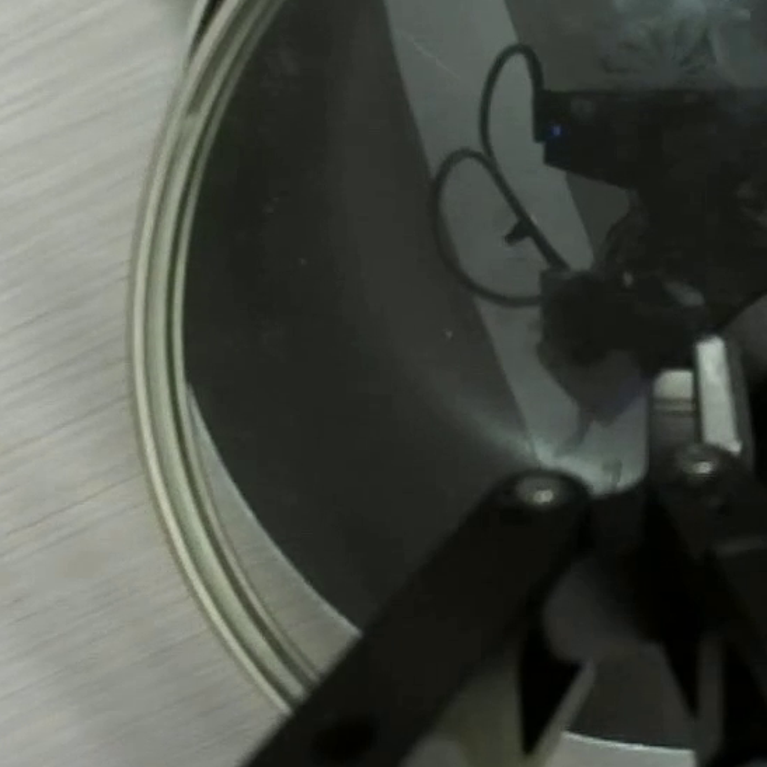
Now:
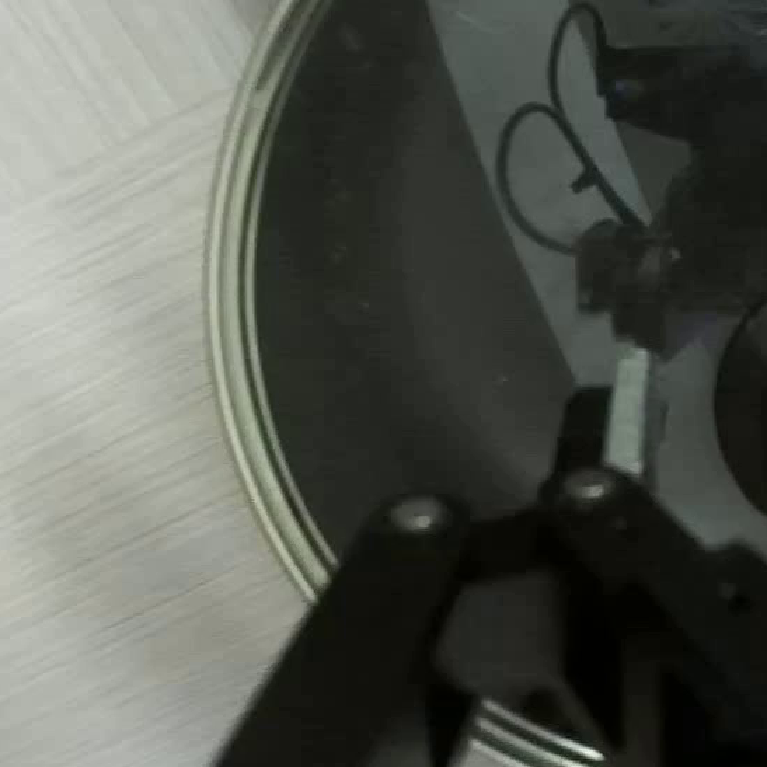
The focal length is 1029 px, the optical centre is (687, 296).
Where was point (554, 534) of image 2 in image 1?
on the gripper
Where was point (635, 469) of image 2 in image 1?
on the gripper
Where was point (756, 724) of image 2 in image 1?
on the gripper
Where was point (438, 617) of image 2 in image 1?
on the gripper
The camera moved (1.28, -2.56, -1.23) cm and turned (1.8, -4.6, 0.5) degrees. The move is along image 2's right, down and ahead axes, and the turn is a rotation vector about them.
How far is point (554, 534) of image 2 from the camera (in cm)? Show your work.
In image 1: it moves with the camera, so can't triangulate
Depth ≈ 11.6 cm
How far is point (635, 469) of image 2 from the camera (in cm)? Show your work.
In image 1: it moves with the camera, so can't triangulate
Depth ≈ 12.7 cm
